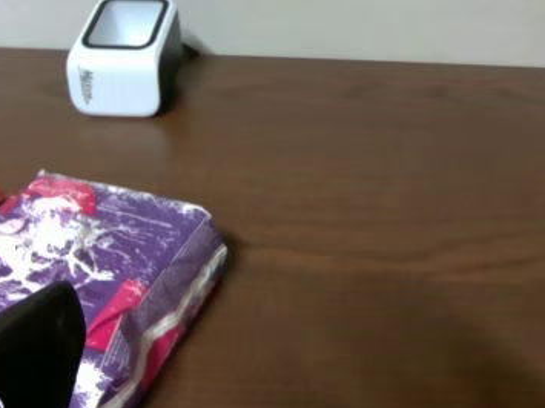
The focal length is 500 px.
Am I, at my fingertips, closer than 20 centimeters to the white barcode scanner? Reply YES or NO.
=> NO
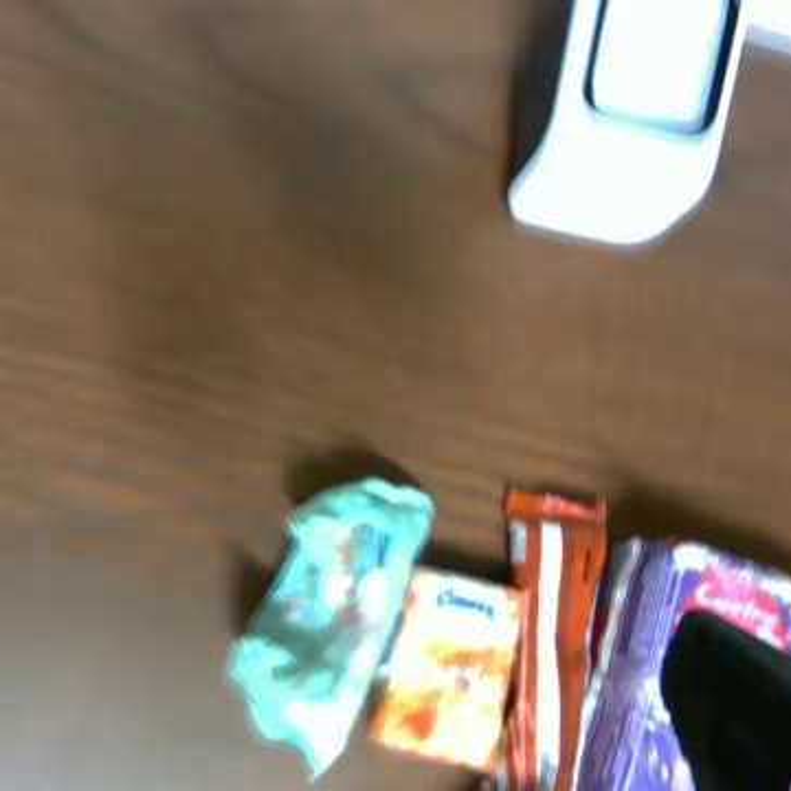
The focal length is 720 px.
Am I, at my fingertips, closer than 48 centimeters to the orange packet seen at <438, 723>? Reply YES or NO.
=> YES
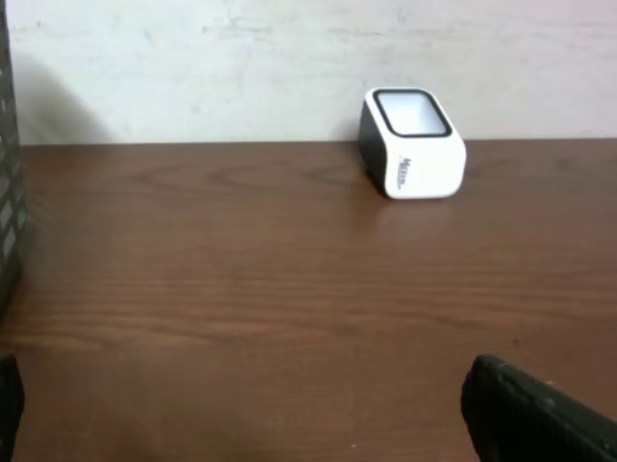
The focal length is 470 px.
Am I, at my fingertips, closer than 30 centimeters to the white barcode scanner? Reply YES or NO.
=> NO
